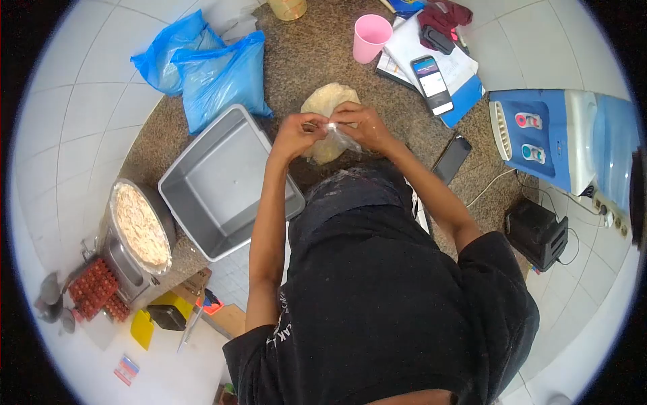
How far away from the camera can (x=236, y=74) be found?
42.6cm

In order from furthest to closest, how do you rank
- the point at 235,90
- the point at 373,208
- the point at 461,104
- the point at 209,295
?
the point at 209,295 > the point at 461,104 > the point at 235,90 > the point at 373,208

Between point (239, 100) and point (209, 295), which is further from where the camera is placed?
point (209, 295)

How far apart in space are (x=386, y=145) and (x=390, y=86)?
0.23 metres

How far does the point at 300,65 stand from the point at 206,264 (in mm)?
806

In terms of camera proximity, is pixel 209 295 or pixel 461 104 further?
pixel 209 295

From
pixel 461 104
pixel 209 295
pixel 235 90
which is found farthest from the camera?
pixel 209 295

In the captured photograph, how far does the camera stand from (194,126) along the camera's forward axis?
491 mm

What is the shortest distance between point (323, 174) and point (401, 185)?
0.23 m

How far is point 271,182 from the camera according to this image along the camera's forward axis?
1.289 ft

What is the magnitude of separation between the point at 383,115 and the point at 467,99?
0.29 metres

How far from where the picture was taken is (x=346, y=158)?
57.3 cm

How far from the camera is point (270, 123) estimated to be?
1.734ft

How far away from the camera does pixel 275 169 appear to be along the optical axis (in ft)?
1.29

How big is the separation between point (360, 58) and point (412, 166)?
33.4 centimetres

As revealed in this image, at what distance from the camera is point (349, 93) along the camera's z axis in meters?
0.46

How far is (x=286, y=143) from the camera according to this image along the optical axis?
0.39 m

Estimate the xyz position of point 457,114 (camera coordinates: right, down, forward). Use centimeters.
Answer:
(38.9, -25.3, 50.2)

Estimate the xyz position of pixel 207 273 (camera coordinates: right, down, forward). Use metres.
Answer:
(-1.279, 0.798, 1.823)

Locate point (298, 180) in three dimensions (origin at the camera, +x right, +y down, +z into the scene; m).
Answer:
(-0.084, -0.051, 0.582)

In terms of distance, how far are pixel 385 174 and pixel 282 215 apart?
24.0cm

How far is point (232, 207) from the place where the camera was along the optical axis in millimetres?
626

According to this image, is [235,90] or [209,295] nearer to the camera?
[235,90]
